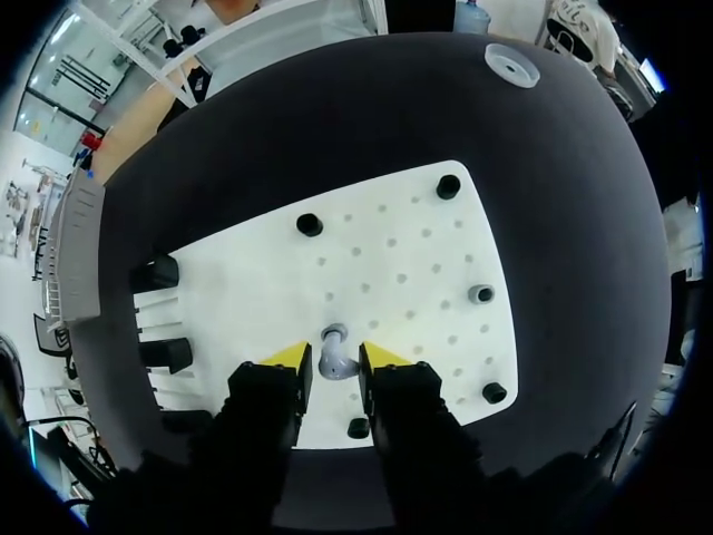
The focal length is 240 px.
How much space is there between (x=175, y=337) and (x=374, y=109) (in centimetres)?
23.5

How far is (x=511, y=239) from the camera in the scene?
0.12 metres

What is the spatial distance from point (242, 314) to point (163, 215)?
139 millimetres

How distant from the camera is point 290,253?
137 millimetres

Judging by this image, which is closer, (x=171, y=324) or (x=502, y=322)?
(x=502, y=322)

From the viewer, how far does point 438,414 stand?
6.2cm

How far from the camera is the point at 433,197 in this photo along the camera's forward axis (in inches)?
4.92

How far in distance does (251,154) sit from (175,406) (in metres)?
0.23

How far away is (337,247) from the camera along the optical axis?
13.2cm

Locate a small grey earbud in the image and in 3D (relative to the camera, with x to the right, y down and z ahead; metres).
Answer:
(332, 354), at (-0.004, 0.037, 0.088)

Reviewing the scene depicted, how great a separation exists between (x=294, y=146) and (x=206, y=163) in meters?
0.09

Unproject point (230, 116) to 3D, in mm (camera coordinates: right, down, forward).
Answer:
(-107, -137, 176)

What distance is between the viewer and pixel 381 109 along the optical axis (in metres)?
0.15

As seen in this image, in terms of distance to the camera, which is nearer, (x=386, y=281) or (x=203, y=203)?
(x=386, y=281)

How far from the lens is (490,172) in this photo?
0.413ft

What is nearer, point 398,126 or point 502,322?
point 502,322

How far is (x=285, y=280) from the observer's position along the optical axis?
0.443 feet

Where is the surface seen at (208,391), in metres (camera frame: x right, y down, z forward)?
(-0.101, 0.100, 0.137)
